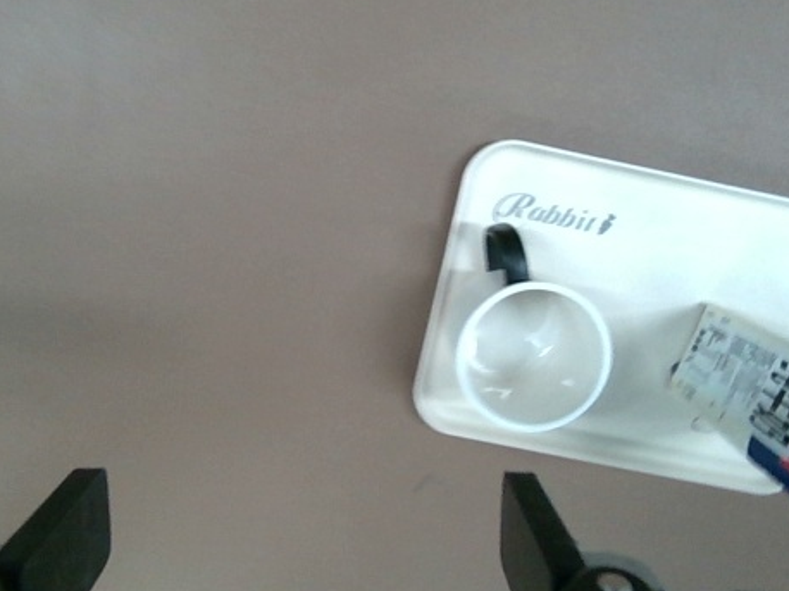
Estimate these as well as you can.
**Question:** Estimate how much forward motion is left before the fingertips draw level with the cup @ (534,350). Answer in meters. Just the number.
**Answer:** 0.331

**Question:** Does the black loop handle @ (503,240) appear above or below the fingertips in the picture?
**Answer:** above

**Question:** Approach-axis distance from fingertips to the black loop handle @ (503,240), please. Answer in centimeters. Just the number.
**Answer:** 26.0

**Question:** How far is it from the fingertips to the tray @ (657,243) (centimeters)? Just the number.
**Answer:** 40.7

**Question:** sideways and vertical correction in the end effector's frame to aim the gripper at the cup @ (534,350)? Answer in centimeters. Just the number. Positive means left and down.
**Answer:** [-15.0, 3.8]

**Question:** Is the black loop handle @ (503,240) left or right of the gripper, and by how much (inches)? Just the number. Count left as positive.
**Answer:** -4.3

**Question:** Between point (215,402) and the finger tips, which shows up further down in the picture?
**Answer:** the finger tips

